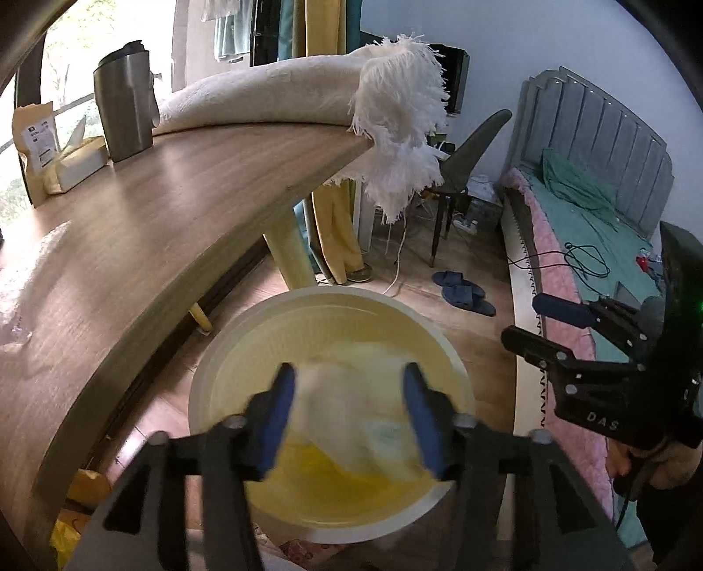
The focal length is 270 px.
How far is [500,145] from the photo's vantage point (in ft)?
4.74

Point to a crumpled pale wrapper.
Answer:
(351, 407)

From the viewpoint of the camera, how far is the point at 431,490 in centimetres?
14.5

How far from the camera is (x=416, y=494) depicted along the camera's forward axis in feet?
0.50

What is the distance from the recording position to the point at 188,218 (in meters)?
0.11

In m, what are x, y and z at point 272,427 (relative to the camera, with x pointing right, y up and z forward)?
(-0.024, -0.041, 0.078)

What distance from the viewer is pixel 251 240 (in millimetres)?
117

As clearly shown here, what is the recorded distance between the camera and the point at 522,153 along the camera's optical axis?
4.565ft

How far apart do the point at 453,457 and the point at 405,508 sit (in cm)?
12.4

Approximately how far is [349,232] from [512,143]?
1430mm

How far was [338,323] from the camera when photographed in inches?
11.38

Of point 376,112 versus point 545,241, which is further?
point 545,241

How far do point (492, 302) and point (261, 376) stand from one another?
3.878ft

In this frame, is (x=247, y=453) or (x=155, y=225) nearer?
(x=247, y=453)

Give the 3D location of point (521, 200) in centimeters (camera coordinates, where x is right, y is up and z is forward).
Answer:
(90.6, 51.1, 111.9)

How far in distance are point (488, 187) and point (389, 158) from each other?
1.76m

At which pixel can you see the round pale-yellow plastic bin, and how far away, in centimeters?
[229, 352], 23.2 centimeters

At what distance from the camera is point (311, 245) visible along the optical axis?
107.3 cm

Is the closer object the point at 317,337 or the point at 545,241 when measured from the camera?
the point at 317,337
